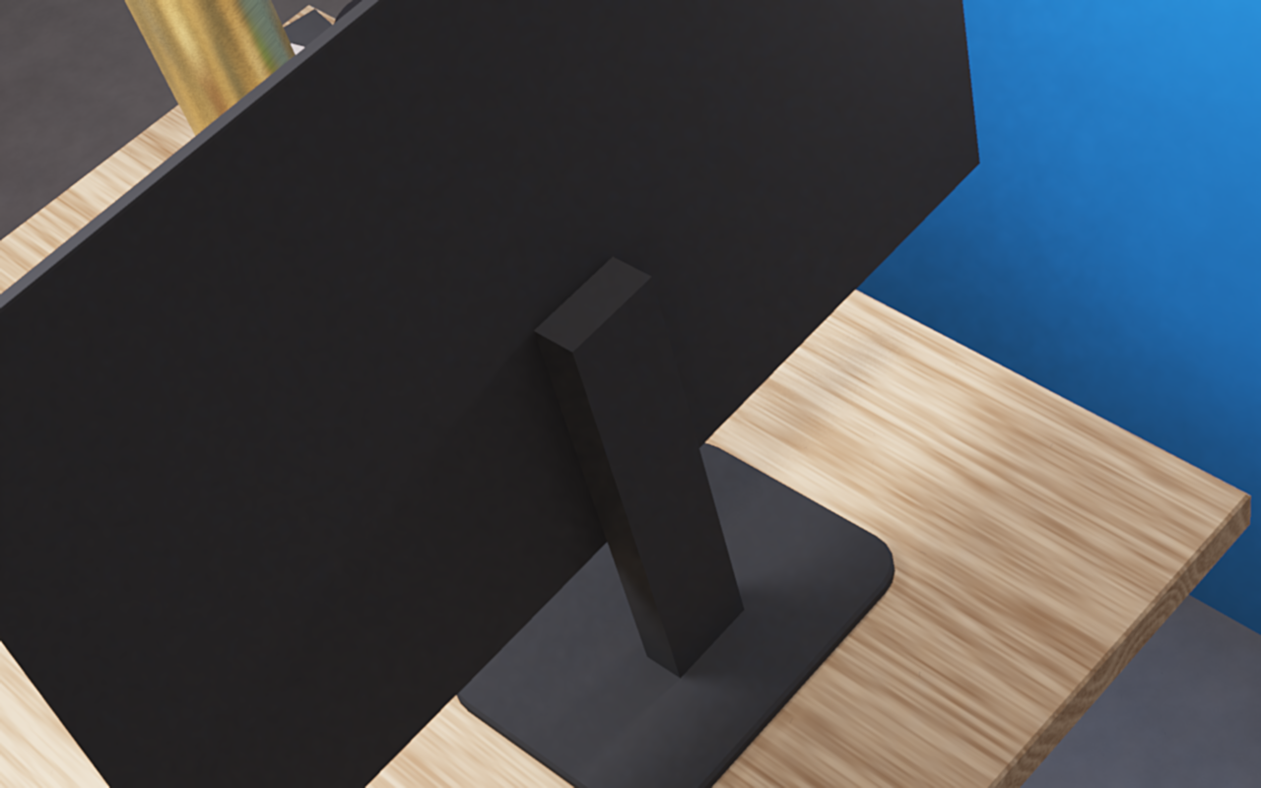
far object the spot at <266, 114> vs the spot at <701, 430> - the spot at <701, 430>
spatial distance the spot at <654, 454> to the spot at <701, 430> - 79 millimetres
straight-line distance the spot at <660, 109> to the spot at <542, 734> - 367 millimetres
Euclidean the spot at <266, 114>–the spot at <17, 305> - 120 millimetres
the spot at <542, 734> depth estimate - 1154 millimetres
